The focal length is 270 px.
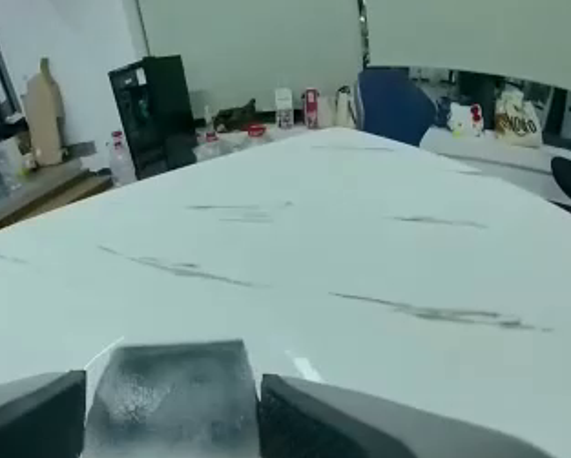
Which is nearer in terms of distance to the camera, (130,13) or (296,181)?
(296,181)

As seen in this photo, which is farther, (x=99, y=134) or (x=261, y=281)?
(x=99, y=134)

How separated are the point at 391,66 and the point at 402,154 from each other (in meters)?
1.84

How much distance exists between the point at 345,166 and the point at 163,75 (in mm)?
1841

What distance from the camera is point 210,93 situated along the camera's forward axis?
7.546 feet

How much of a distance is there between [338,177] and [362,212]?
89mm

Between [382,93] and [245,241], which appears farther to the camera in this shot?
[382,93]

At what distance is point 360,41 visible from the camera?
6.115 feet

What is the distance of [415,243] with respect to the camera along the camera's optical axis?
273 mm

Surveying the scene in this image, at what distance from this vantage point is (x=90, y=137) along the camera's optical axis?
104.74 inches

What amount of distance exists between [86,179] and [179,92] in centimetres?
166.2

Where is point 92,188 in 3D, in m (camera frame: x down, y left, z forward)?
(-0.446, 1.908, 2.309)

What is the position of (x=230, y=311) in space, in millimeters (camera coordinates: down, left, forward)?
(62, 39, 202)

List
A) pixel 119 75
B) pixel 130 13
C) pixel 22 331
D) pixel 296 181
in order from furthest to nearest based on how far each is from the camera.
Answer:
1. pixel 130 13
2. pixel 119 75
3. pixel 296 181
4. pixel 22 331

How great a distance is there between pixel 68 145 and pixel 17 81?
4.536ft

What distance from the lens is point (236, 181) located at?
394 mm

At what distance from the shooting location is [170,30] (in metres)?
2.03

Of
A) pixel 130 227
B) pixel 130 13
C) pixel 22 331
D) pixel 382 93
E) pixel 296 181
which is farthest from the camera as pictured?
pixel 130 13

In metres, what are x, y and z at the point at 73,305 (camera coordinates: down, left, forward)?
(0.071, 0.185, 0.193)

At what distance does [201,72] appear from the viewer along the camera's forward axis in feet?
7.24

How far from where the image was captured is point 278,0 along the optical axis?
1798 mm

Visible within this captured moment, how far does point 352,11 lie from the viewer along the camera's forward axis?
175.7 centimetres

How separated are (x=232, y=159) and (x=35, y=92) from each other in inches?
152.67
